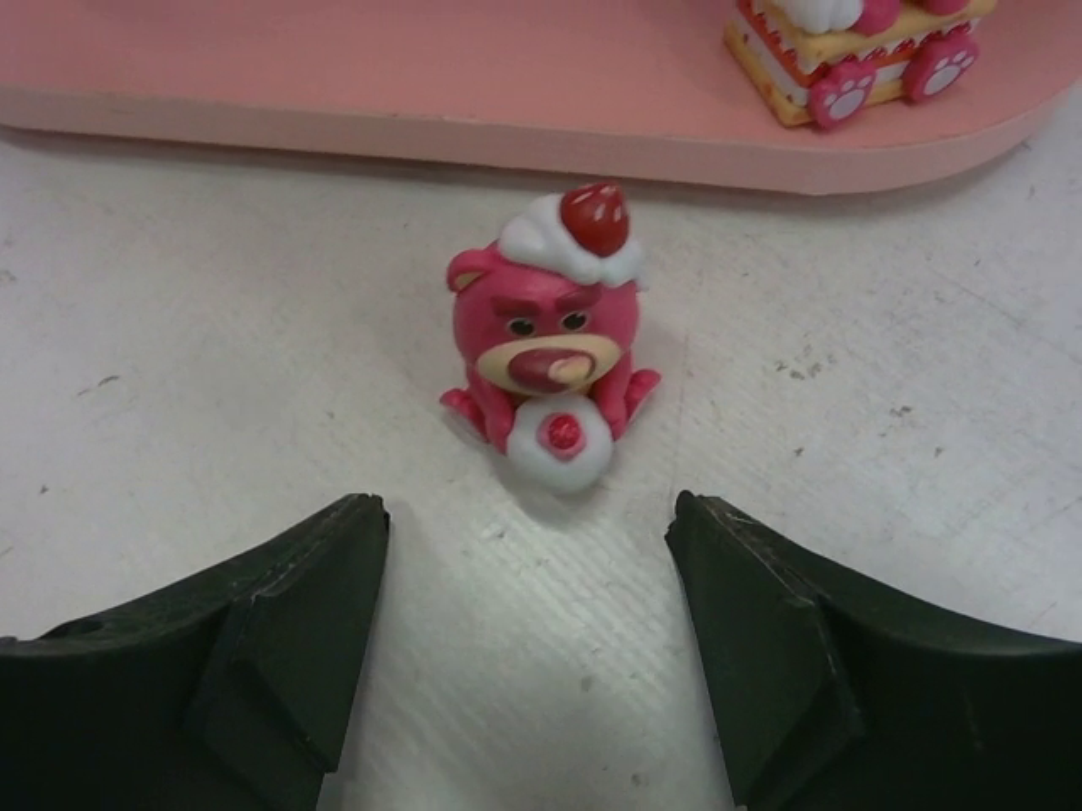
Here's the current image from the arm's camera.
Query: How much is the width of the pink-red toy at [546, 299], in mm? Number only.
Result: 35
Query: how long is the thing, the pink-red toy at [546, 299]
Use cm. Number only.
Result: 5.8
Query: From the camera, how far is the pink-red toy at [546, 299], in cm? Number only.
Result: 11.7
